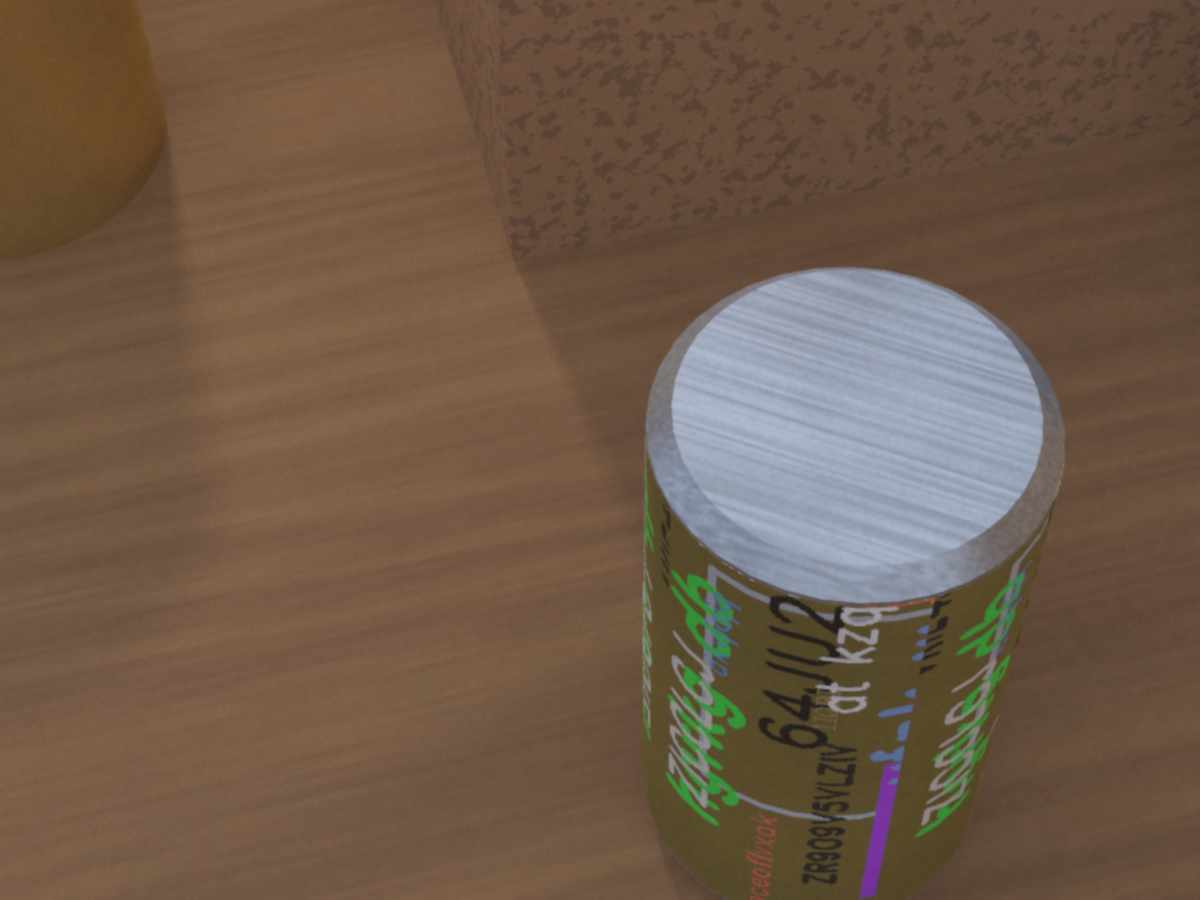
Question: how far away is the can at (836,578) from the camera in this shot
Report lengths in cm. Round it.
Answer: 34

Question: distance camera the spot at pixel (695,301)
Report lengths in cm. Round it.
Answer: 53

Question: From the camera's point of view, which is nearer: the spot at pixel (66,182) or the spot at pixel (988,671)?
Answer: spot at pixel (988,671)

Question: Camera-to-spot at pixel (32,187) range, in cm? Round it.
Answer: 52

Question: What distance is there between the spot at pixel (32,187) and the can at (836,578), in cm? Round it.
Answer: 26

